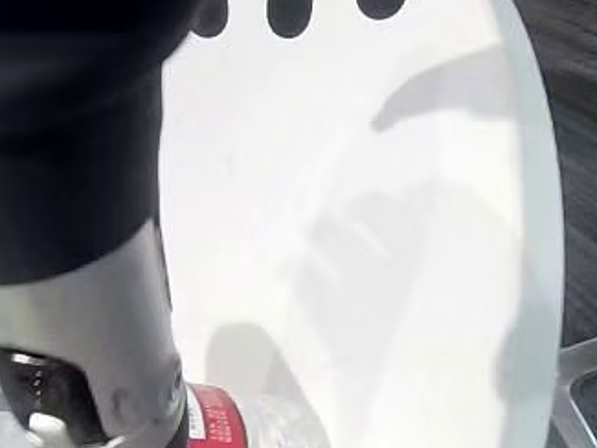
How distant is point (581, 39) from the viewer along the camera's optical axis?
0.841m

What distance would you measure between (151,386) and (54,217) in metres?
0.034

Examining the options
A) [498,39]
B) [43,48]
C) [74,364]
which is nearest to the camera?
[43,48]

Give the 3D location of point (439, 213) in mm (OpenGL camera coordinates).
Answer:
(44, 4, -183)

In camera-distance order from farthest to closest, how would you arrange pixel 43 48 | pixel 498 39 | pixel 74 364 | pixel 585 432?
1. pixel 585 432
2. pixel 498 39
3. pixel 74 364
4. pixel 43 48

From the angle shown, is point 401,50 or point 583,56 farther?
point 583,56

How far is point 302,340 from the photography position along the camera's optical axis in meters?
0.214

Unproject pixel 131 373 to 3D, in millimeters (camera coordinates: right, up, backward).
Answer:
(-23, -20, -74)

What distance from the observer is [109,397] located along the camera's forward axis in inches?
2.91

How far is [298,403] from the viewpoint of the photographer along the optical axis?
0.205 metres

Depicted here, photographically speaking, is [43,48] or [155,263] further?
[155,263]

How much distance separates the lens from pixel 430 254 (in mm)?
181

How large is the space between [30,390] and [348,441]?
137 mm

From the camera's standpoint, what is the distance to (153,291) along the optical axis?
0.242ft

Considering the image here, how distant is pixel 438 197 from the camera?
0.607 ft

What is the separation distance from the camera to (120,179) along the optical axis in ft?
0.190

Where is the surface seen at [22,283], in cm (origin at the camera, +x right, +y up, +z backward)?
(-3.1, -0.7, -5.9)

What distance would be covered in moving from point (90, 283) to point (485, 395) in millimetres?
124

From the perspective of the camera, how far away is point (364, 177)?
212 millimetres

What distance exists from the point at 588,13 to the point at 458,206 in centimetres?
81.7

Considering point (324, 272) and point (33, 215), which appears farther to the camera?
point (324, 272)

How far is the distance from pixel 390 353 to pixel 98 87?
0.152 metres

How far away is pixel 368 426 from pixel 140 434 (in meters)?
0.113
